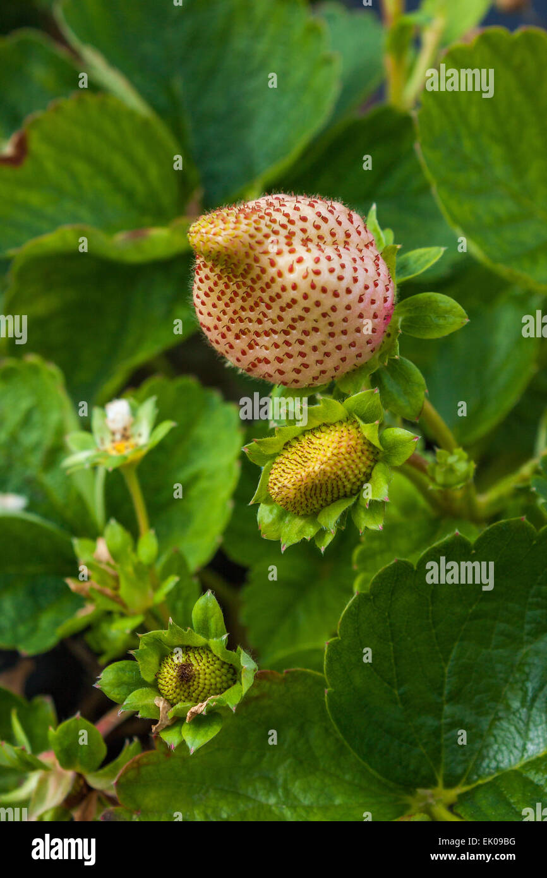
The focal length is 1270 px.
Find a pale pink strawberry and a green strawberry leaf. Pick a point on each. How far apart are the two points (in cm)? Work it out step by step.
Pale pink strawberry: at (290, 288), depth ≈ 15.7 cm
Green strawberry leaf: at (263, 763), depth ≈ 17.8 cm
Gap in the image plane ≈ 6.4 cm
Depth gap = 17.8 − 15.7 = 2.1 cm
Total distance = √(gap in the image plane² + depth gap²) = √(6.4² + 2.1²) = 6.7 cm
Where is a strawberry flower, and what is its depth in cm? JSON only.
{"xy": [117, 436], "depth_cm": 20.2}
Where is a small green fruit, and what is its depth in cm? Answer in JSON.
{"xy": [321, 467], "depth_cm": 15.8}
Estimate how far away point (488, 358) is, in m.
0.253
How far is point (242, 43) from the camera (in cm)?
27.2
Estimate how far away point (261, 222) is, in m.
0.158
